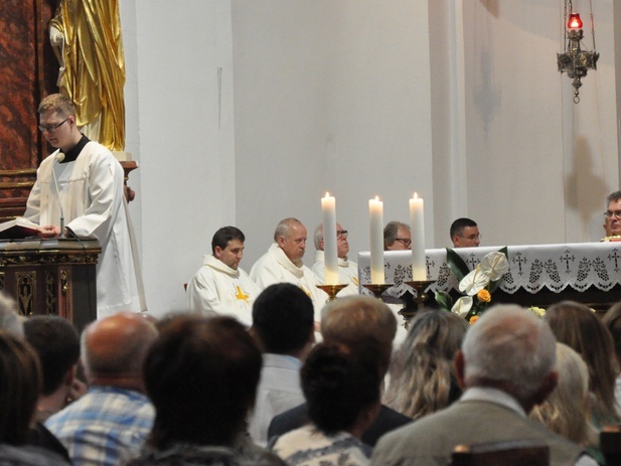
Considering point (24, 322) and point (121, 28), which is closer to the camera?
point (24, 322)

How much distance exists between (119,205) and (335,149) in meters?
8.10

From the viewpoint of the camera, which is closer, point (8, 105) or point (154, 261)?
point (8, 105)

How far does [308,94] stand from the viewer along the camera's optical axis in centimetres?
2126

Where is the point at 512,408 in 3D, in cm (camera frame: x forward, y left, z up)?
(486, -47, -41)

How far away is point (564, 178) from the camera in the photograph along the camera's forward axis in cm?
2150

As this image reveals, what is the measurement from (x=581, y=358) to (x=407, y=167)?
14734mm

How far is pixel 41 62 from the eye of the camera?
15898 mm

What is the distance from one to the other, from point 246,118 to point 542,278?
1053 centimetres

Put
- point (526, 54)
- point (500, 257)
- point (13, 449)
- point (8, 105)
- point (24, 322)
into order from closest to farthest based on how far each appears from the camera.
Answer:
point (13, 449) → point (24, 322) → point (500, 257) → point (8, 105) → point (526, 54)

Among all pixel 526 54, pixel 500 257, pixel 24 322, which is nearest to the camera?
pixel 24 322

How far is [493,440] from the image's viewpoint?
4642mm

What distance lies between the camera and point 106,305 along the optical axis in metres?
13.1

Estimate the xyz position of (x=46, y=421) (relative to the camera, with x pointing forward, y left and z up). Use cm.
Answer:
(576, 73, -52)

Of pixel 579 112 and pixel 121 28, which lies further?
pixel 579 112

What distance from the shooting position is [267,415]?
22.4 feet

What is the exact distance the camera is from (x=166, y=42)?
19357mm

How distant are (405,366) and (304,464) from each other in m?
1.55

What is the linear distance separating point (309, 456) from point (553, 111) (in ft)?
55.6

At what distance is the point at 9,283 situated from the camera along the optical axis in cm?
1107

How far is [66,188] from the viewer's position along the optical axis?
43.3 ft

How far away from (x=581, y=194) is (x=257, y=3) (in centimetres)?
386

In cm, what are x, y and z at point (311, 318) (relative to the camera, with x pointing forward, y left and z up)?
(697, 0, -29)
